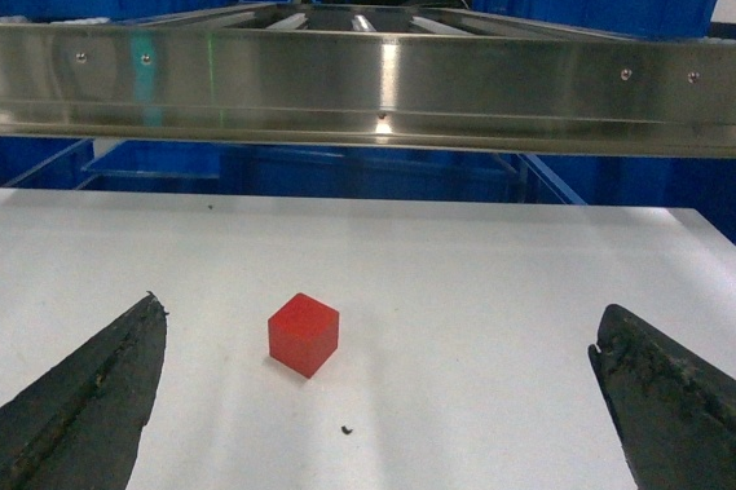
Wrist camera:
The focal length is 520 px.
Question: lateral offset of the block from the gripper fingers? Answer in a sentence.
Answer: The TCP must translate sideways to align with the block, by 3.2cm to the left.

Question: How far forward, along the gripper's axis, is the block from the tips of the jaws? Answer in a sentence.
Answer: Counting only the direction the gripper points, the block is ahead of the jaw tips by 16.9cm.

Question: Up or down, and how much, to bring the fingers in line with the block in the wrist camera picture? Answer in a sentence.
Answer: In the eye-in-hand camera, the up/down gap between the gripper's aim and the block is 17.2cm down.

